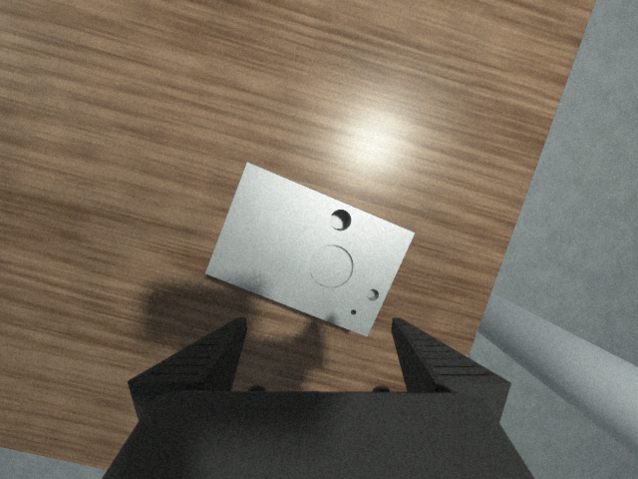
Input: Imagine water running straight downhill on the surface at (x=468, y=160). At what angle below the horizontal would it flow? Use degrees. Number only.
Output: 0
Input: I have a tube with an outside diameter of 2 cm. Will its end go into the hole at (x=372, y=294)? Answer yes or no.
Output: no
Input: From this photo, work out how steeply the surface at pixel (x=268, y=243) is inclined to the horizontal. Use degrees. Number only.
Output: 0
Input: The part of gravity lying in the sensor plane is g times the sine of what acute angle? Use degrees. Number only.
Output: 7
